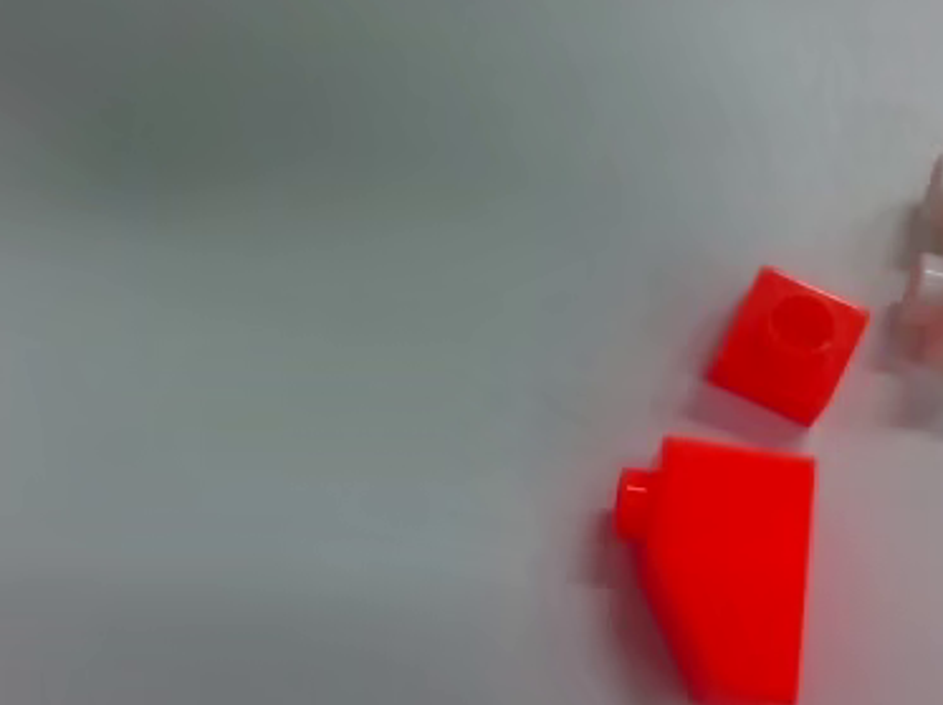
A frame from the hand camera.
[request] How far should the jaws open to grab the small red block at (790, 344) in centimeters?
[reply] Around 1.6 centimeters across.
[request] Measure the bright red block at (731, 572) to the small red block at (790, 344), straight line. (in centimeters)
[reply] Best guess: 3.3 centimeters.
